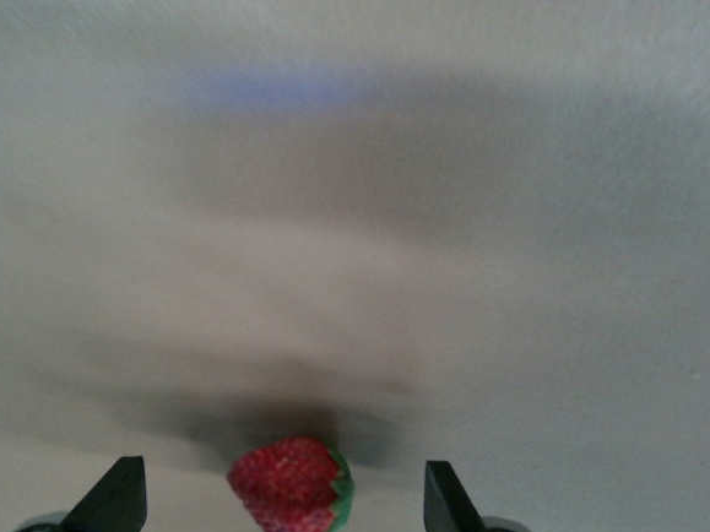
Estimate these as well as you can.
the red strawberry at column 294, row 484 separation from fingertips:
2.1cm
